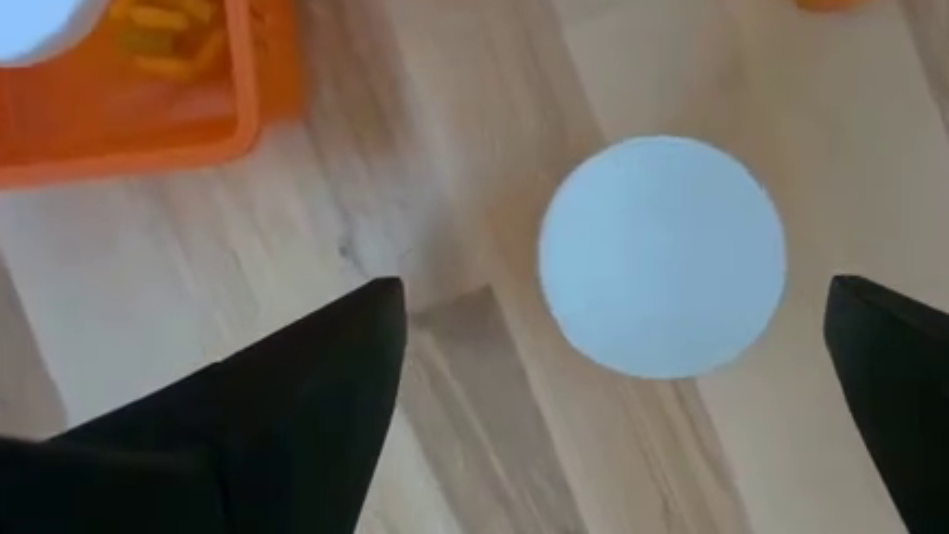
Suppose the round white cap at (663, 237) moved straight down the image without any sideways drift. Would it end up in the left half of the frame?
no
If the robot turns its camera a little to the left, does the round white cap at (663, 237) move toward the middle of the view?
no
